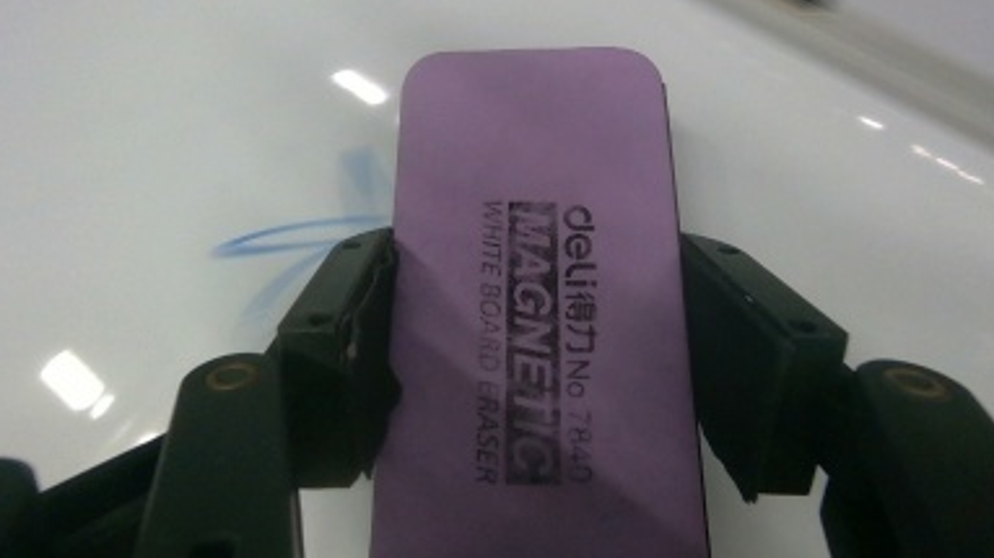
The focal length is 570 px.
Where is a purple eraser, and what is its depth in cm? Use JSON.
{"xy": [541, 458], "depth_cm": 7.9}
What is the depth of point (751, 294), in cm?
7.4
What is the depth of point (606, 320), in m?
0.08
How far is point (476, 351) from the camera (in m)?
0.08
